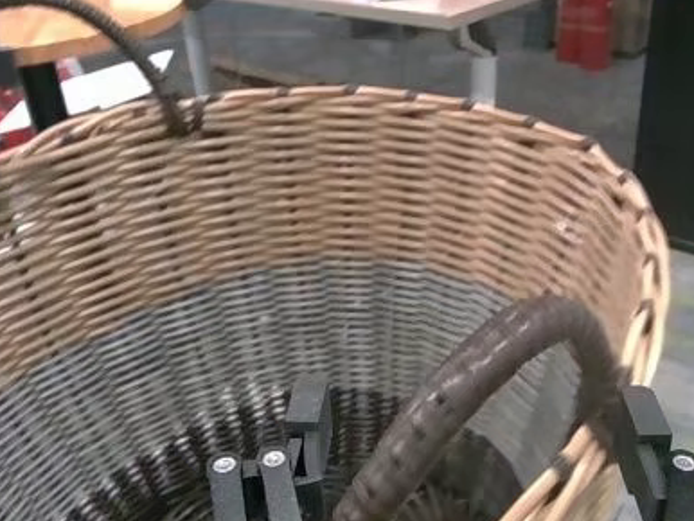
The distance between the lens and the surface at (565, 27) is 180.9 cm.
The surface at (455, 81) lies at roughly 212.6 cm from the camera.
The surface at (340, 356) is at a depth of 47.3 cm.
A straight line from the surface at (340, 356) to the surface at (671, 63) would be 147.4 cm long.
The camera sees the surface at (671, 63) at a depth of 160.3 cm.
From the lens, the surface at (169, 320) is about 45.7 cm away.
By my estimate, the surface at (275, 367) is 47.5 cm from the camera.
Looking through the camera, the surface at (333, 144) is about 44.1 cm away.
